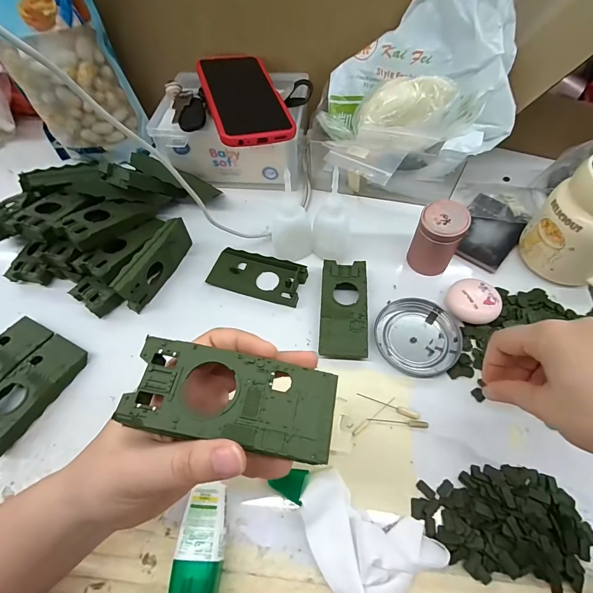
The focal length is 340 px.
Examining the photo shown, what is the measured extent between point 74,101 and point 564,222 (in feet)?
1.834

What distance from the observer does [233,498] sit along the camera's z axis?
267 mm

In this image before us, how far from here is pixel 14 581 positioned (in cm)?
19.3

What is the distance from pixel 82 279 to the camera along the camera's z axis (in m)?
0.367

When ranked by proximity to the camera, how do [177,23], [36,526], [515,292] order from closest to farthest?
[36,526]
[515,292]
[177,23]

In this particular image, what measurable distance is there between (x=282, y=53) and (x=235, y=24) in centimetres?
10.4

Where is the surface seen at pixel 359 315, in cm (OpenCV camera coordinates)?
(6.1, 1.9, 33.2)

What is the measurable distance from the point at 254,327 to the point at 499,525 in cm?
25.2

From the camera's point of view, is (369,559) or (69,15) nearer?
(369,559)

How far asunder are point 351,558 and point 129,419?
0.187m

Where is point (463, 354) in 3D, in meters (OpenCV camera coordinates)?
(0.157, 0.055, 0.322)

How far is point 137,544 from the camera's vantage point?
0.257 metres

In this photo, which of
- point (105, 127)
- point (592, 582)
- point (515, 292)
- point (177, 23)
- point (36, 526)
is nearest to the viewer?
point (36, 526)

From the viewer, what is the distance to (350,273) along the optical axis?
35.4 cm

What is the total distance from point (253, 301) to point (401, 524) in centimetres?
23.7

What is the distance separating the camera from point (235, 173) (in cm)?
44.5

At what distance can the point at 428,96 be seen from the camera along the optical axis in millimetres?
338

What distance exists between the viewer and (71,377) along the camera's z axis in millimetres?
329

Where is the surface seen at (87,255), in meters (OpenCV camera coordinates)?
(-0.226, -0.045, 0.368)

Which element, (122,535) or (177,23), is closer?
(122,535)

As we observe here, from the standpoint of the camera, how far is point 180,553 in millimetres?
233

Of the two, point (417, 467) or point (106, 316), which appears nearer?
point (417, 467)

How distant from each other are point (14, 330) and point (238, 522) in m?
0.293
